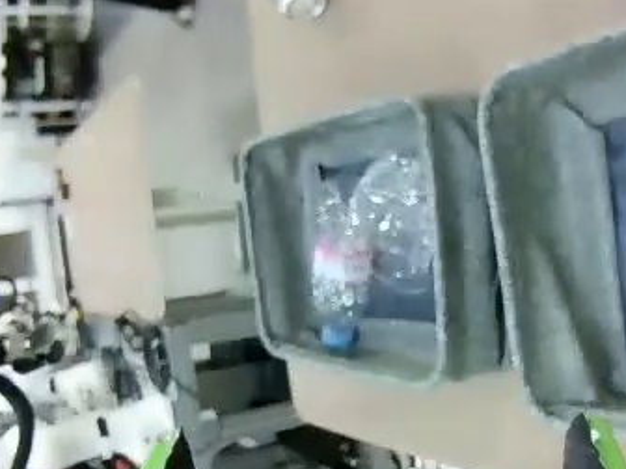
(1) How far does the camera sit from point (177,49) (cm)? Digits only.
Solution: 343.9
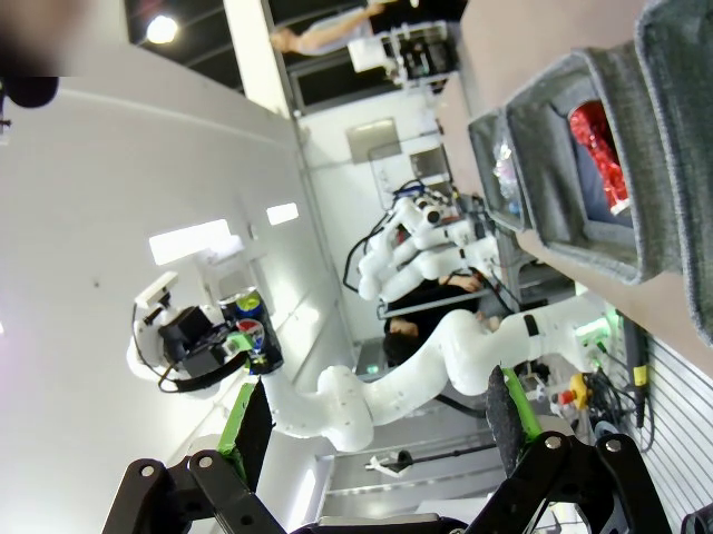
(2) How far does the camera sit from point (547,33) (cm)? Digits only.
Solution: 45.5
